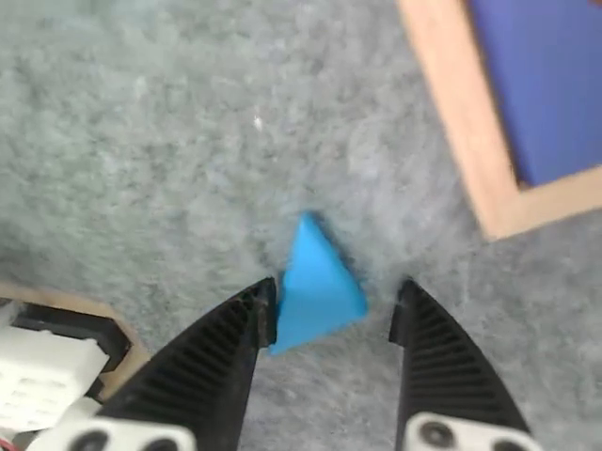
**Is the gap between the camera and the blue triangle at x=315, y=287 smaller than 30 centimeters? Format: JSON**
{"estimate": true}

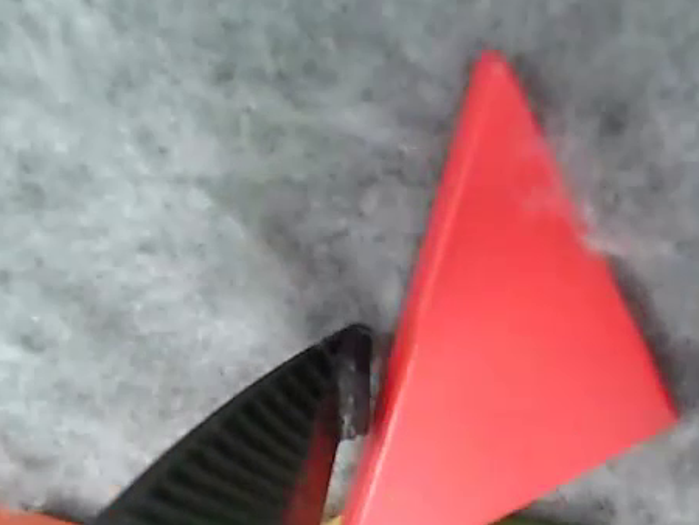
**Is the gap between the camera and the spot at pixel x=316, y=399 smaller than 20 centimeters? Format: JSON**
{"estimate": true}

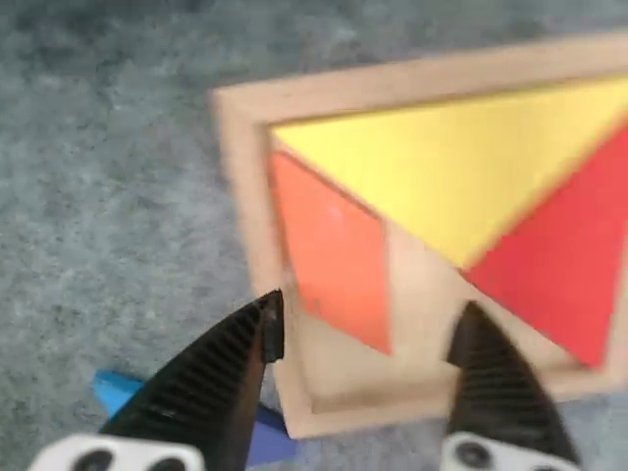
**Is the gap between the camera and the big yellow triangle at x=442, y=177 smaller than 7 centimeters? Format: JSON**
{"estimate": false}

